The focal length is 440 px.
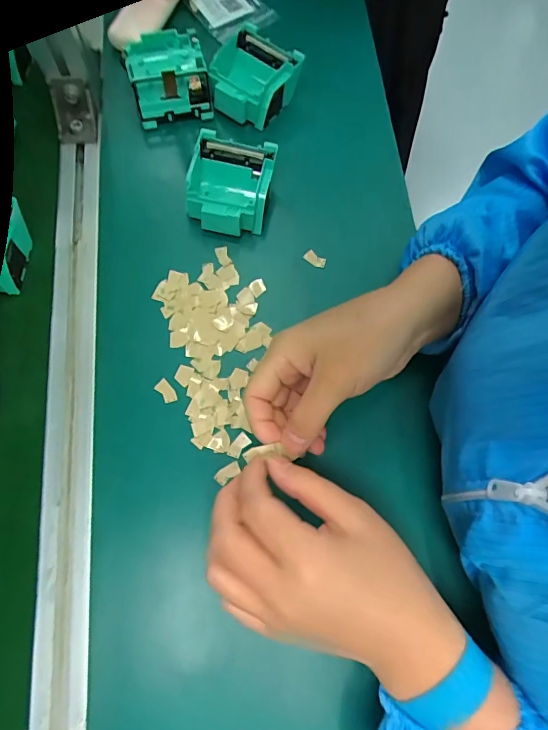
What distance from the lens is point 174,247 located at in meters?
0.404

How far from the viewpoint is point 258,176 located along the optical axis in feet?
1.322

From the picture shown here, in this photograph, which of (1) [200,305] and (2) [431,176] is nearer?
(1) [200,305]

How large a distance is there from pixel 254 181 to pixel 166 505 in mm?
288

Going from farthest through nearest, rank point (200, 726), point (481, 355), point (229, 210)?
point (229, 210) > point (200, 726) > point (481, 355)

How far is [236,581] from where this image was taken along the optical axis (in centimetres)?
23.5

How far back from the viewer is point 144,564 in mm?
333

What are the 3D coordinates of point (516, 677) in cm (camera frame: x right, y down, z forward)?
(12.8, 16.5, 23.3)

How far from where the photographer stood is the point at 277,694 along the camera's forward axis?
324 millimetres

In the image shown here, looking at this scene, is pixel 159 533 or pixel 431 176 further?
pixel 431 176

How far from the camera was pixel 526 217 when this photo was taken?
309 mm

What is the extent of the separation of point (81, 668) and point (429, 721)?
227mm

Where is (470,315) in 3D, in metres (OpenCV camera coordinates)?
(0.133, -0.033, 0.300)

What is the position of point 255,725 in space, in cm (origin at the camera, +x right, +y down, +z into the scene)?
(-1.3, 25.7, 31.5)

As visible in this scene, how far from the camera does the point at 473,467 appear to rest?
0.835 feet

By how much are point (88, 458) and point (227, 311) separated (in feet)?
0.532

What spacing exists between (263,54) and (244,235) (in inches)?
7.13

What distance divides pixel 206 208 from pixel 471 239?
21.6cm

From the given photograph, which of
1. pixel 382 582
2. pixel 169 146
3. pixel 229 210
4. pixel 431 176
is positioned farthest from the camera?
pixel 431 176

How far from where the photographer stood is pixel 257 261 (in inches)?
16.00

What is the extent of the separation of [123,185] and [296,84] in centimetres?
19.7

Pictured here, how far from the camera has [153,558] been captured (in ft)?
1.099
